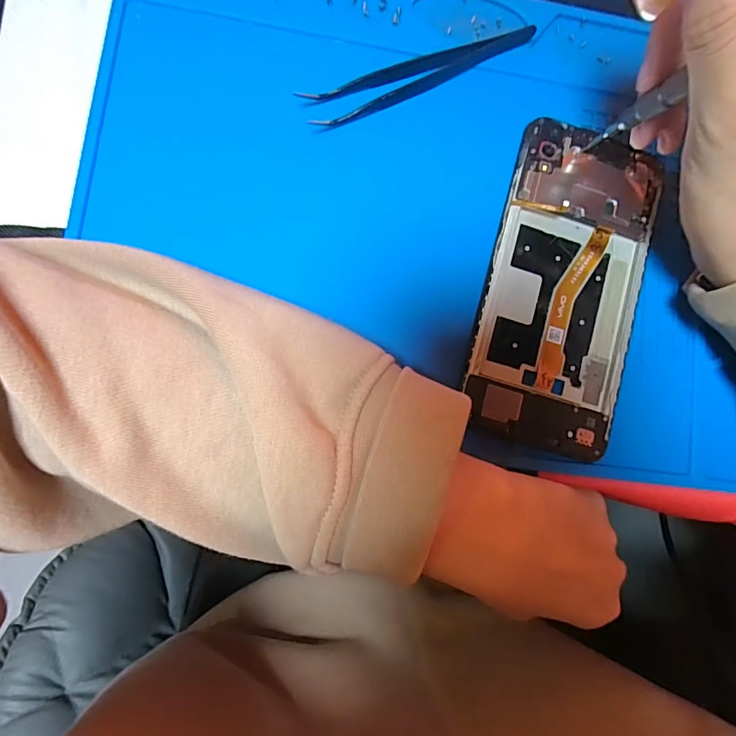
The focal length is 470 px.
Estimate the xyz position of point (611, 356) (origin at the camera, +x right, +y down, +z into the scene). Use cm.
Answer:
(11.2, -0.5, 21.5)

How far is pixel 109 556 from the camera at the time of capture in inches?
17.28

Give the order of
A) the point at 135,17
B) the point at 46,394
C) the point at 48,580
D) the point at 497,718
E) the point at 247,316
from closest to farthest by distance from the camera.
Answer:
1. the point at 46,394
2. the point at 247,316
3. the point at 135,17
4. the point at 497,718
5. the point at 48,580

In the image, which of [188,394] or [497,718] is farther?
[497,718]

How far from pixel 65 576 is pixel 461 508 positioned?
428 mm

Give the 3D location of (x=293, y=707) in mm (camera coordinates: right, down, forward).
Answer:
(-47, 214, 295)

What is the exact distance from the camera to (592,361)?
214 mm

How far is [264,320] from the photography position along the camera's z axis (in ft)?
0.517

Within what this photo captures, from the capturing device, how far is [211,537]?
0.159m

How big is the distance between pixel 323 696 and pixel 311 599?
6.7cm

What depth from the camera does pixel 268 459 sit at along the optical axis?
0.142m

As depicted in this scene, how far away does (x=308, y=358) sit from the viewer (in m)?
0.161

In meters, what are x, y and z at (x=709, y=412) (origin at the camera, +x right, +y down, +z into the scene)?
(0.162, 0.021, 0.222)

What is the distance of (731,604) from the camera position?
1.387ft

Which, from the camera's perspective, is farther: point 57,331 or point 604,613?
point 604,613

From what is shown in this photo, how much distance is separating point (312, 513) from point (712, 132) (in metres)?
0.184

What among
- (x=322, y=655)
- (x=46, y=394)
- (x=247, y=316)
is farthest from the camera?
(x=322, y=655)

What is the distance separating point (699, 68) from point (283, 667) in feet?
1.269

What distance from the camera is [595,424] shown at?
0.679 feet

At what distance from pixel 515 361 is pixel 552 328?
0.024 m

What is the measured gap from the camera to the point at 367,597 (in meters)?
0.352

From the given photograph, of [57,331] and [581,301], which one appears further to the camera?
[581,301]

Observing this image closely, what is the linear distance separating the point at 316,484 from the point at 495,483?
0.073 m
